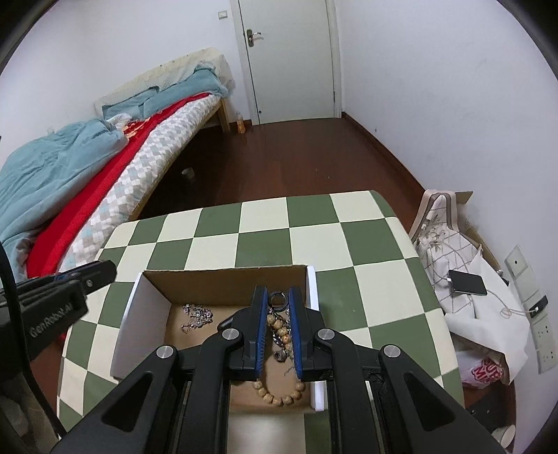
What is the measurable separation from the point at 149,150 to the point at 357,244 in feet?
2.603

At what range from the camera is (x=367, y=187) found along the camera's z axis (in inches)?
44.13

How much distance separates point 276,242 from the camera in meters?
0.303

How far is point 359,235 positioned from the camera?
29.4 centimetres

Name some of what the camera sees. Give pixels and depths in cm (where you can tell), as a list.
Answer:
- silver chain (197, 316)
- wooden floor (296, 157): 141.7 cm
- white door (289, 59): 152.1 cm
- bead bracelet (279, 396)
- phone (467, 282)
- dark ring (278, 299)

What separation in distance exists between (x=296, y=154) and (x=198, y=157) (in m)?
0.825

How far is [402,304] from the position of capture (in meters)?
0.215

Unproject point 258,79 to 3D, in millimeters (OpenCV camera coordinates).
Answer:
(-184, -1510, 1665)

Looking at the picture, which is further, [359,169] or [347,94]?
[347,94]

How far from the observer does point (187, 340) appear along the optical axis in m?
0.213

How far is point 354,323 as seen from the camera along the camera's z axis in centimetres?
21.1

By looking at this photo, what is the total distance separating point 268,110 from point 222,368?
2295 mm

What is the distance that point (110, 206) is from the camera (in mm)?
448

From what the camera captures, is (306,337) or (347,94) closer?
(306,337)

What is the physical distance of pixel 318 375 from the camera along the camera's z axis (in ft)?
0.212

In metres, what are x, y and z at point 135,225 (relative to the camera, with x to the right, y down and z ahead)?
(-0.294, -0.024, 0.376)

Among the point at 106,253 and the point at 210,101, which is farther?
the point at 210,101

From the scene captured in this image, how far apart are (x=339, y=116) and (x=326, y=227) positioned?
2.186 metres
